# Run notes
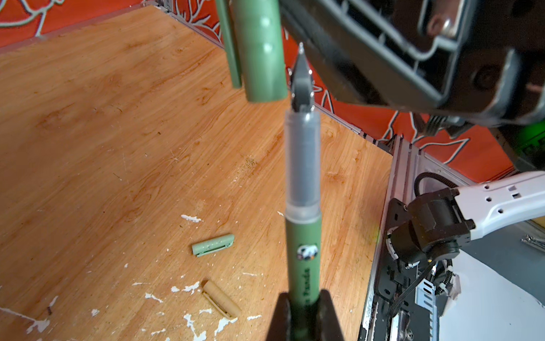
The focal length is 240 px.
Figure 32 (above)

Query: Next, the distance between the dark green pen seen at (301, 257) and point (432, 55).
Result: roughly 3.1 inches
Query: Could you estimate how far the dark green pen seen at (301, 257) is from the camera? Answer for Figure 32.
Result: roughly 3.2 inches
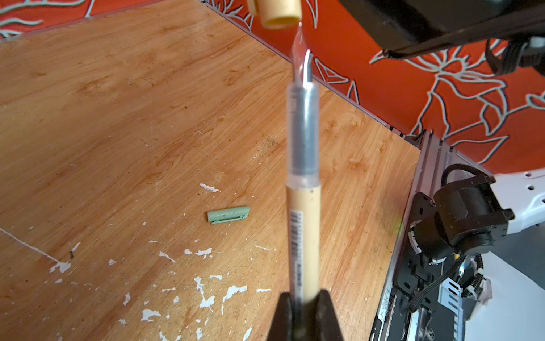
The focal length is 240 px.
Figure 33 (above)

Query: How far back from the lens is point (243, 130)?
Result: roughly 18.0 inches
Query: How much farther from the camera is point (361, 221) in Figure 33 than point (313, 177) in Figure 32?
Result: 12.9 inches
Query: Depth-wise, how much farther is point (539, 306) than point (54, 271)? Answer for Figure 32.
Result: roughly 5.3 inches
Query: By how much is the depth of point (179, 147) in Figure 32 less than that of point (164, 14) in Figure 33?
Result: 5.9 inches
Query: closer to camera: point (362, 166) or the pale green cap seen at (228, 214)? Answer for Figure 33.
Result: the pale green cap seen at (228, 214)
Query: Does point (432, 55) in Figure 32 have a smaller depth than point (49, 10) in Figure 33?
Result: yes
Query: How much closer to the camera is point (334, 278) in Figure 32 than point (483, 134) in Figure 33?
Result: 5.6 inches
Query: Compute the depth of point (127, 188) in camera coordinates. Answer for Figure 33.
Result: roughly 14.1 inches
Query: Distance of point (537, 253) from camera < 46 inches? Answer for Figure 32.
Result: yes
